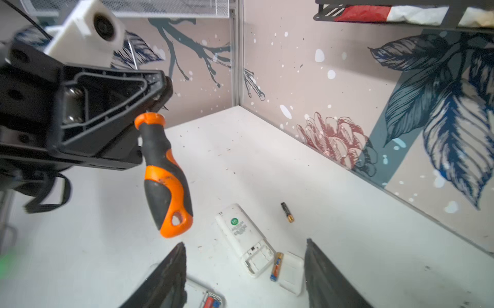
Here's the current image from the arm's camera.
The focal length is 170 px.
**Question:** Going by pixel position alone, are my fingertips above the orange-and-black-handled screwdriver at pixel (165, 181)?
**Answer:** No.

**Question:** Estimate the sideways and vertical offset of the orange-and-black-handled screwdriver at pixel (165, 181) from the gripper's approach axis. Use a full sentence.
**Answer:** The in-plane displacement from the gripper axis to the orange-and-black-handled screwdriver at pixel (165, 181) amounts to 0.048 meters to the left and 0.025 meters up.

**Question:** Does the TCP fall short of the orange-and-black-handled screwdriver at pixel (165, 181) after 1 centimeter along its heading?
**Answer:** Yes

